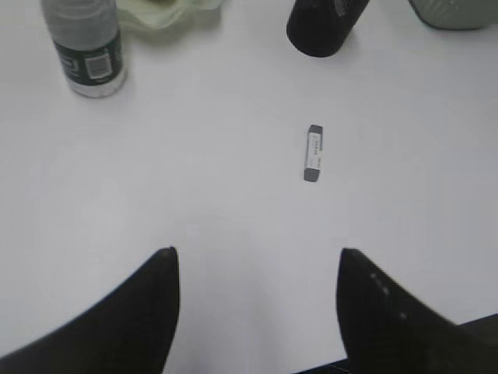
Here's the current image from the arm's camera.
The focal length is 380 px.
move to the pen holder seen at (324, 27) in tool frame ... Right 3.2 inches, up 2.8 inches, forward 14.9 inches.
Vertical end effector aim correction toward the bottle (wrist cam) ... Up.
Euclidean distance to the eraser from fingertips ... 12.4 inches.
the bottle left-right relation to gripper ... Left.
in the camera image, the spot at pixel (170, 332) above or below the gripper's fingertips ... Below.
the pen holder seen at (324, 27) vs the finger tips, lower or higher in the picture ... Higher.
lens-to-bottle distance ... 12.7 inches.
